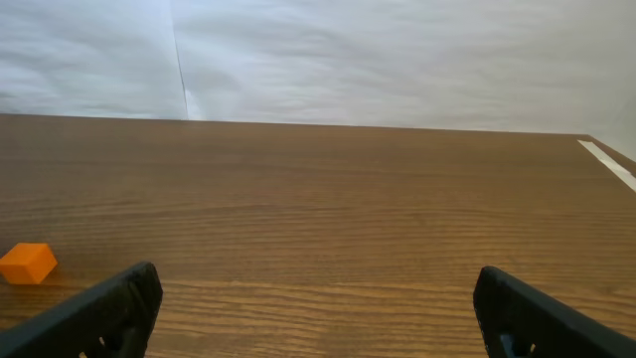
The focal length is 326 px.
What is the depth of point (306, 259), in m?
0.340
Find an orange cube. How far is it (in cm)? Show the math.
Pixel: (27, 264)
Endpoints: (28, 242), (28, 284)
Size in the image = 284 - 242 = 42 px
True size ≈ 3.8 cm
Distance from the camera = focal length * true size / size in the image = 326 * 3.8 / 42 = 29.5 cm
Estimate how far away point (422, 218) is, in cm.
40.5
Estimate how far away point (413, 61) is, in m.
0.577
